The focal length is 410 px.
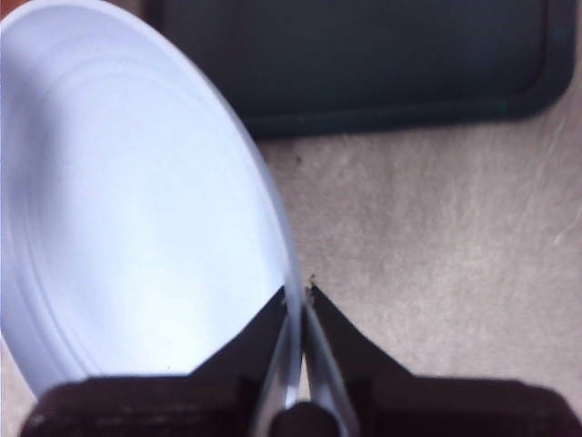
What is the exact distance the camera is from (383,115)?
228 mm

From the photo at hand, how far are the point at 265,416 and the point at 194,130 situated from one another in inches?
3.83

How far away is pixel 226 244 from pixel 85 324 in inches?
3.93

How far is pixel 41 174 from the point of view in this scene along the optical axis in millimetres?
193

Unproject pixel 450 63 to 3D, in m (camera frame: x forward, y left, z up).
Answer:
(0.216, -0.080, 0.081)

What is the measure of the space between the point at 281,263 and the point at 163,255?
80 mm

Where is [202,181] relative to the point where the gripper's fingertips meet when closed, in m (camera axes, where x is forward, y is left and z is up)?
(0.026, 0.036, 0.043)

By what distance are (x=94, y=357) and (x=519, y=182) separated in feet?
0.740

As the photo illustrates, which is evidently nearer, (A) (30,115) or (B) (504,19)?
(A) (30,115)

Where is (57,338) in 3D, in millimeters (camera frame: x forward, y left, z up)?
(203, 118, -60)

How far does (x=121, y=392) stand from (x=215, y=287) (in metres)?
0.106

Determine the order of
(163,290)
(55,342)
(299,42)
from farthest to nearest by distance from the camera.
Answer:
(299,42) > (55,342) > (163,290)

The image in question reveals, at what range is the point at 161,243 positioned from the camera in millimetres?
172

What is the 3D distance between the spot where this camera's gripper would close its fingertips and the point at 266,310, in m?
0.018

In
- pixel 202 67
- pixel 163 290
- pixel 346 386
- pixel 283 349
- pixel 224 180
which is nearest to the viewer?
pixel 346 386

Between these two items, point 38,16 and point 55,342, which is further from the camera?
point 55,342

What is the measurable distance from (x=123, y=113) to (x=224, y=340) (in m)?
0.097

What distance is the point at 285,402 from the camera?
11.4 centimetres

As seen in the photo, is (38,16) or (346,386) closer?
(346,386)

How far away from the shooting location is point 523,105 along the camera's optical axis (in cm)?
20.0

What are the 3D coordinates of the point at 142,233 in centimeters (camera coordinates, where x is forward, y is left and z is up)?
(17.7, 6.7, -0.7)

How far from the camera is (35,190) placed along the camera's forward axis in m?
0.198

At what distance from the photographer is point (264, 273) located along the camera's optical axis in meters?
0.143

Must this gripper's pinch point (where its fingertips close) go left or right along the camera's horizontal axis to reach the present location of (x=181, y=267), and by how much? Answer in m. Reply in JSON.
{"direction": "left", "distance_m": 0.049}

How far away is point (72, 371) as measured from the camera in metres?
0.199

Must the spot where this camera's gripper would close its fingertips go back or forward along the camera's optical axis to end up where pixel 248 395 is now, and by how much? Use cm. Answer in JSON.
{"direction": "back", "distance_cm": 5.6}

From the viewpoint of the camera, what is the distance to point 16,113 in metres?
0.181
